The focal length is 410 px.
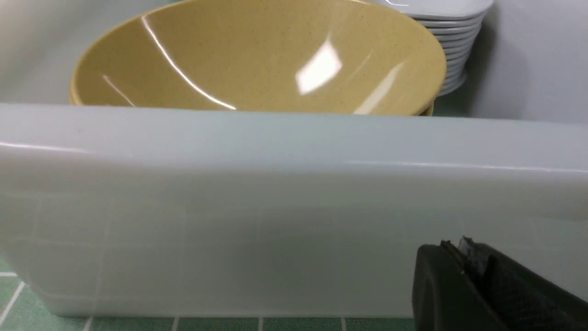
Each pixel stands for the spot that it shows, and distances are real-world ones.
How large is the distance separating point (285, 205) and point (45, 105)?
0.089 m

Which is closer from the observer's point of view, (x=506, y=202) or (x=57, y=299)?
(x=506, y=202)

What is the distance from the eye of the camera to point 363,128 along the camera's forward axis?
142mm

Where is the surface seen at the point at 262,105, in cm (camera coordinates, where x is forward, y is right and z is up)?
(35.1, -2.8, 5.5)

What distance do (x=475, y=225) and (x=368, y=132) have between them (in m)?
0.054

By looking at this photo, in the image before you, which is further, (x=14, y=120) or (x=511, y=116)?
(x=511, y=116)

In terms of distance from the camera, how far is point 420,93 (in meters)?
0.252

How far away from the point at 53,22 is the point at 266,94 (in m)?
0.158

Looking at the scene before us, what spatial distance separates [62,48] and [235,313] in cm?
21.3

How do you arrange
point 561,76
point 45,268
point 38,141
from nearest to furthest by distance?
point 38,141, point 45,268, point 561,76

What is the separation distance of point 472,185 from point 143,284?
154 millimetres

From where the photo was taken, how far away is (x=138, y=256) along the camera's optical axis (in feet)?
0.580

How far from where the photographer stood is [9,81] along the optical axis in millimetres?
231

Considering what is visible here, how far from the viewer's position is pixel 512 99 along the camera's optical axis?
1.213ft

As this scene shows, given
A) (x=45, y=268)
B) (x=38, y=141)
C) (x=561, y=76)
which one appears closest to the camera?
(x=38, y=141)

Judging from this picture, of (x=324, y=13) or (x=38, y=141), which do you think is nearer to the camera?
(x=38, y=141)

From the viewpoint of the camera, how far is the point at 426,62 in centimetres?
26.6

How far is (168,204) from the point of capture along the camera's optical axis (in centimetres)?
14.4

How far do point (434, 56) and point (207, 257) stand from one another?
18.7cm

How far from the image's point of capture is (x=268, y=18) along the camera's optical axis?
0.347 meters

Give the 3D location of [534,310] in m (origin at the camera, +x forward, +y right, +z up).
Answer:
(0.084, 0.048, -0.028)

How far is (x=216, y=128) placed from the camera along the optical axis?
0.452 ft

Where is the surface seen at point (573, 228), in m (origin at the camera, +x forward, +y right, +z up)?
(0.152, 0.101, -0.021)
